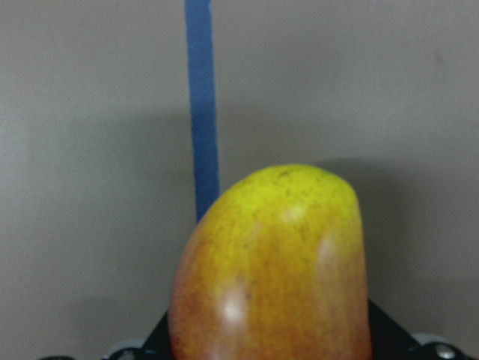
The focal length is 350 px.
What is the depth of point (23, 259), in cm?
14.3
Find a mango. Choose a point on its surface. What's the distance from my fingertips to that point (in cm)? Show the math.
Where the fingertips would meet: pixel (268, 306), depth ~ 16.0 cm
Mango: pixel (272, 262), depth ~ 9.2 cm
Forward = object depth - fingertip depth = 9.2 - 16.0 = -6.8 cm
Right of the fingertips ~ -0.4 cm
Down from the fingertips ~ -3.6 cm
Straight-line distance = sqrt(forward**2 + right**2 + down**2) = sqrt((-6.8)**2 + (-0.4)**2 + (-3.6)**2) = 7.7 cm
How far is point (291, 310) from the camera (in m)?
0.090
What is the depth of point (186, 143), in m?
0.136
